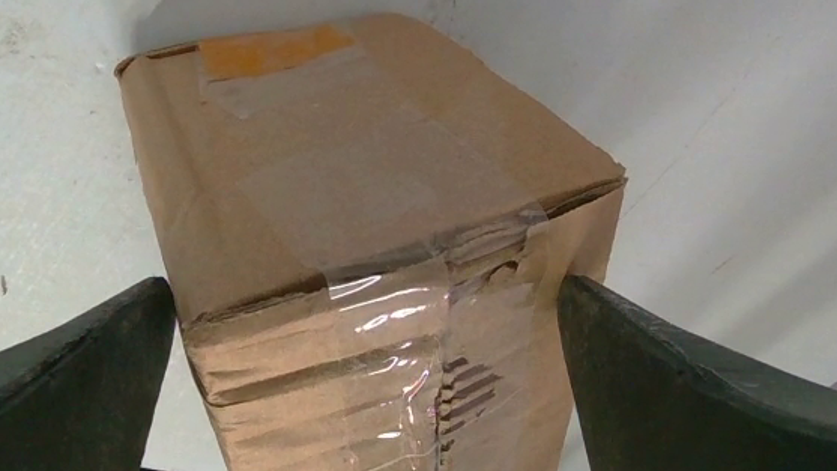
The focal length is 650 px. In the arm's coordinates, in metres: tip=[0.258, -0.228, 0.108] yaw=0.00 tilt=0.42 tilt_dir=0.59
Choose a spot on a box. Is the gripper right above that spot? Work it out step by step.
Box: pixel (385, 202)
Where the gripper would land: (363, 292)
Error right in the picture ≈ 0.005 m
Error up in the picture ≈ 0.024 m
Picture right, in the arm's axes = (cos(yaw), sin(yaw)) = (cos(0.00), sin(0.00)) = (1.000, 0.000)
Picture up, in the arm's axes = (-sin(yaw), cos(yaw)) = (0.000, 1.000)
Move = error right * picture right + error up * picture up = 0.005 * (1.000, 0.000) + 0.024 * (0.000, 1.000) = (0.005, 0.024) m
Target = tip + move = (0.258, -0.228) + (0.005, 0.024) = (0.263, -0.204) m
Length of the move = sqrt(0.005^2 + 0.024^2) = 0.025 m
Lined up (within 0.02 m)? 0.025 >= 0.02, so no
